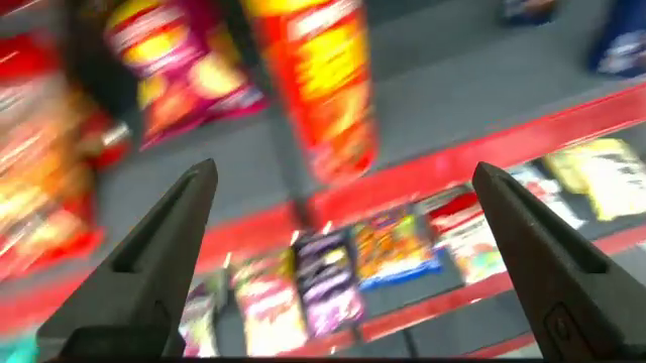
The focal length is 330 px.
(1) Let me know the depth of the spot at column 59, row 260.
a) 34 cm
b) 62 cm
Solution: a) 34 cm
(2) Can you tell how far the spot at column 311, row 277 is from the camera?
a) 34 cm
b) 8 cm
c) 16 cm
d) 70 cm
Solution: d) 70 cm
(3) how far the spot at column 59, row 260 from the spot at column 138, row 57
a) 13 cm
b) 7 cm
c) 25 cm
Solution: c) 25 cm
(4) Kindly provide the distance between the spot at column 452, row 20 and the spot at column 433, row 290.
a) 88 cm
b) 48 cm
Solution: b) 48 cm
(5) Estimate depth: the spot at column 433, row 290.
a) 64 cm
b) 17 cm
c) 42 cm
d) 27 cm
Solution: a) 64 cm
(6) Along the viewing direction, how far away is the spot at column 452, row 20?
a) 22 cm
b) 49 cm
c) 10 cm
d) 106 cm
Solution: b) 49 cm
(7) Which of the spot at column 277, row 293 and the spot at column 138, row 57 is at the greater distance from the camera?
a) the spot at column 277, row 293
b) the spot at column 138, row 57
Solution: a) the spot at column 277, row 293
